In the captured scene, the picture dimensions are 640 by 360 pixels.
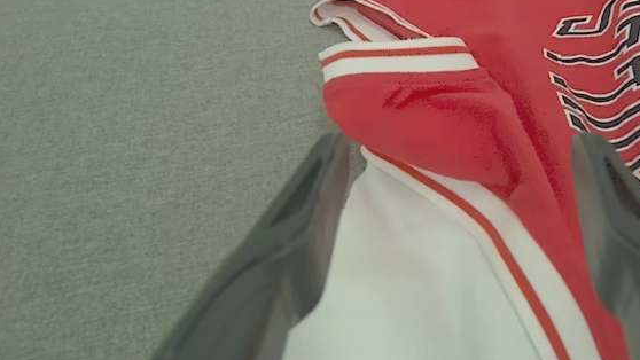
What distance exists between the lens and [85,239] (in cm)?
23.5

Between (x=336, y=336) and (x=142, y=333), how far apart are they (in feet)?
0.209

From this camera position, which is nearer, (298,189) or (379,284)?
(298,189)

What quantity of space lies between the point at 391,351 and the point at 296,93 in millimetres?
134

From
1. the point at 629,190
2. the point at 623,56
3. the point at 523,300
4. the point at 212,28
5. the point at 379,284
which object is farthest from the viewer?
the point at 212,28

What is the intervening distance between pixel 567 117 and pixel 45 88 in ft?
0.805

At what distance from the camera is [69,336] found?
0.212 metres

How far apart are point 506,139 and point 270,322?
0.144 m

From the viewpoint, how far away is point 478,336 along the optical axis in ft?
0.599

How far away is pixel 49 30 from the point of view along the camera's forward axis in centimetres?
33.7

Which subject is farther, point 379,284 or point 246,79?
point 246,79

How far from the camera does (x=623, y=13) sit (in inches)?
10.51

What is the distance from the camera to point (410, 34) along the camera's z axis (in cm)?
28.7

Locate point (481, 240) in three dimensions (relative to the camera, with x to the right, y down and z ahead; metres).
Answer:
(0.057, 0.022, 0.199)

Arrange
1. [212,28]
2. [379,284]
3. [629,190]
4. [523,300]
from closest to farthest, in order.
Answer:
[629,190], [523,300], [379,284], [212,28]

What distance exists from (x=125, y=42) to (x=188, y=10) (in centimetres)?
4.2

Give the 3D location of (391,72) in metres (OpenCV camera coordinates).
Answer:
(0.026, -0.040, 0.211)

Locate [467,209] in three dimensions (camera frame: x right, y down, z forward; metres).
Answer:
(0.053, 0.011, 0.205)

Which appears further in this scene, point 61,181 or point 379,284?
point 61,181

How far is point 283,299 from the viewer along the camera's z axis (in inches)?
3.23

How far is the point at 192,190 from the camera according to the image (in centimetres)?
24.3

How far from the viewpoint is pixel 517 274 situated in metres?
0.180
